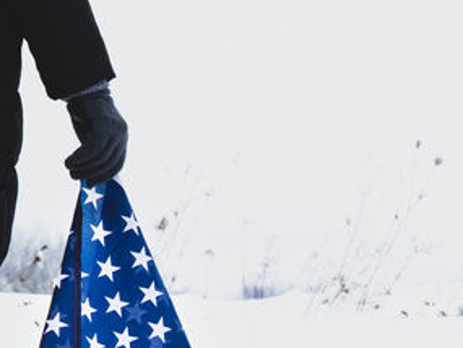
I'd like the distance from the camera to the black glove at <96, 137>. -> 145 cm
Would you say the spot at <4, 38> lies more than 300 cm from where the camera is? Reply YES or NO. -> NO
distance from camera to the spot at <78, 85>? -> 142 cm
Say whether the spot at <106, 339> is located less than 300 cm from the camera that shot this. Reply YES or NO. -> YES
Using depth, how far is the spot at <86, 247> from the black glove at <96, 137>? -> 24 cm
